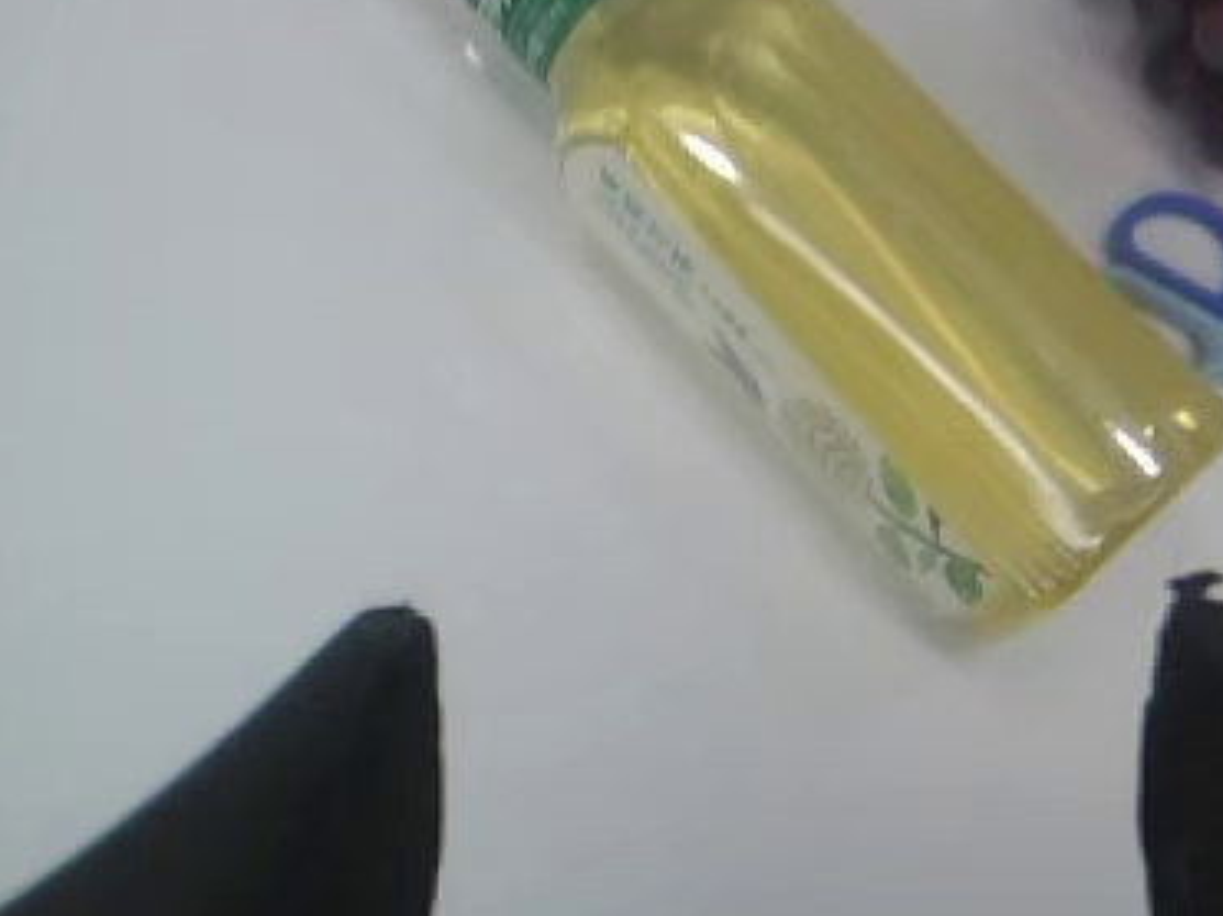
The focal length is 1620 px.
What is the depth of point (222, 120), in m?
0.353
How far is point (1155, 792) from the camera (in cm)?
11.6
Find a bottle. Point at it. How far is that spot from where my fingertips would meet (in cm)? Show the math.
Where the fingertips would meet: pixel (794, 719), depth ≈ 12.0 cm
Bottle: pixel (970, 393), depth ≈ 29.4 cm
Ahead = object depth - fingertip depth = 29.4 - 12.0 = 17.4 cm
Right of the fingertips ≈ 3.5 cm
Down from the fingertips ≈ -1.3 cm
Total distance = √(ahead² + right² + down²) = √(17.4² + 3.5² + (-1.3)²) = 17.8 cm
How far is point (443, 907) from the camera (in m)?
0.301
